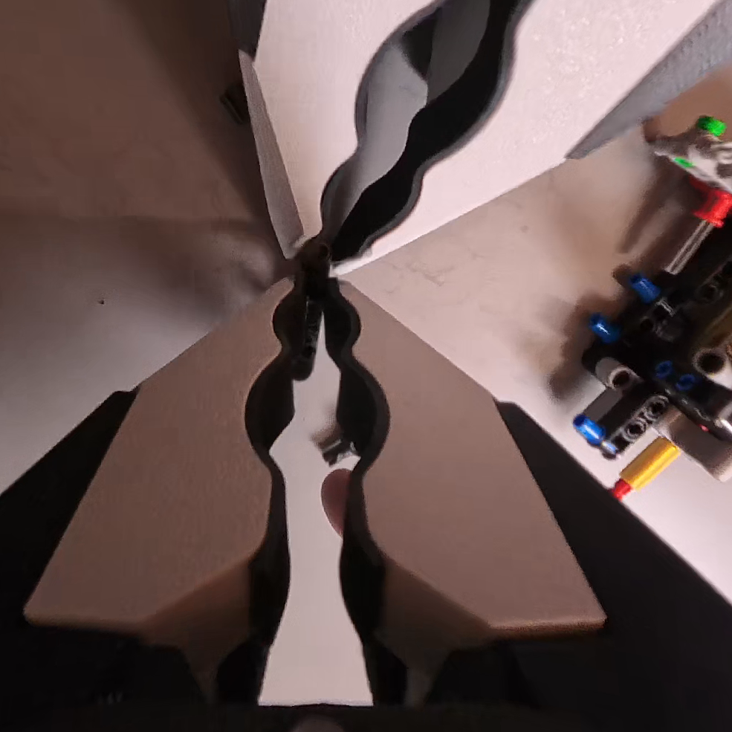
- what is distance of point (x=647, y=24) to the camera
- around 0.092 meters
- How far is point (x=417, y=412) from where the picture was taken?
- around 0.093 meters
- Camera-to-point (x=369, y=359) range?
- around 0.104 meters
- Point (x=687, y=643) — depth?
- around 0.066 meters
